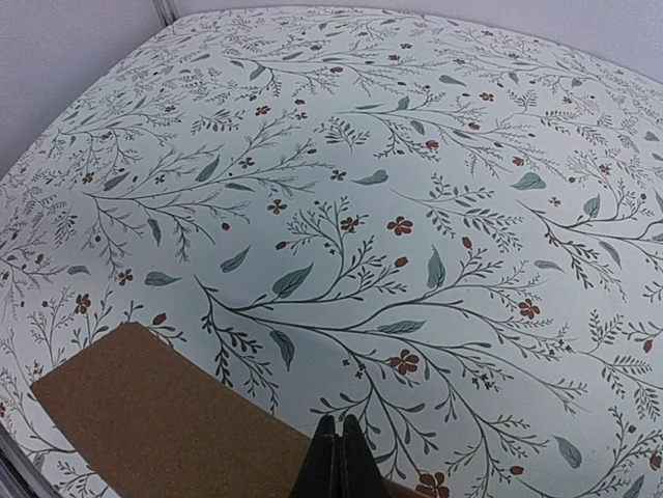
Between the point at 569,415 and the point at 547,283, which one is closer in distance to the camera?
the point at 569,415

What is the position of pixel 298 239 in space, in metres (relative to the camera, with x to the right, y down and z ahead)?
(-0.024, -0.005, 0.247)

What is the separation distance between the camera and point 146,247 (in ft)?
0.844

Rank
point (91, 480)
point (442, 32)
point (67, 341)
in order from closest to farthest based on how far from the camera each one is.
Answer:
point (91, 480), point (67, 341), point (442, 32)

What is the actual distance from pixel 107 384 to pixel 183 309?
0.129 metres

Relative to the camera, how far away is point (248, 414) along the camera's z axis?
9.9 centimetres

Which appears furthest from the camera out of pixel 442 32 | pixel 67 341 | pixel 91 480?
pixel 442 32

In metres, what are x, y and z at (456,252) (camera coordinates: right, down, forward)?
(0.083, 0.004, 0.229)

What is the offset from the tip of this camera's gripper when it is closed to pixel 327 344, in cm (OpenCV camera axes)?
(-0.4, 0.5, 11.0)

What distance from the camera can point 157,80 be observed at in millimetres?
426

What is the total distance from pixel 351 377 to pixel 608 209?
0.251 m

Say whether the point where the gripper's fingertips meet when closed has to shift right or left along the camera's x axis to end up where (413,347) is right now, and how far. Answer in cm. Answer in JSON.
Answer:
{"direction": "right", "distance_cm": 4.6}

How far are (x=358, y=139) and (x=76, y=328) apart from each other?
0.285 metres

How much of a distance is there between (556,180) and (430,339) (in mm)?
184

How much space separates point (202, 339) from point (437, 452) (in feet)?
0.513

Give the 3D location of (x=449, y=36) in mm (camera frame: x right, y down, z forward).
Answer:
(162, -292, 414)

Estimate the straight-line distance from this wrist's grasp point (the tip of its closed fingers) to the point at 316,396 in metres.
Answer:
0.099

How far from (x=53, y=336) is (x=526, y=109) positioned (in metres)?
0.489

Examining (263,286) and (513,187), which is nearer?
(263,286)

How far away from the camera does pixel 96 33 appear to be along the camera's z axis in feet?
1.564

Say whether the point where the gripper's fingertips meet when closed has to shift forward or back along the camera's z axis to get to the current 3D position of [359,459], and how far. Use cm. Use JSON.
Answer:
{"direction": "back", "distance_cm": 2.4}

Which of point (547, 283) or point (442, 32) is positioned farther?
point (442, 32)

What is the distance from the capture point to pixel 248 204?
270mm

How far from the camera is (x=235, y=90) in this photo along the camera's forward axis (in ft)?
1.219

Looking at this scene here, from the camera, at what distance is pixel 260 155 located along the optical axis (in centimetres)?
30.2

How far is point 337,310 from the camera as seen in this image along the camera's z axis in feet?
0.705

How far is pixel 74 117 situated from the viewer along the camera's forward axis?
41.5cm
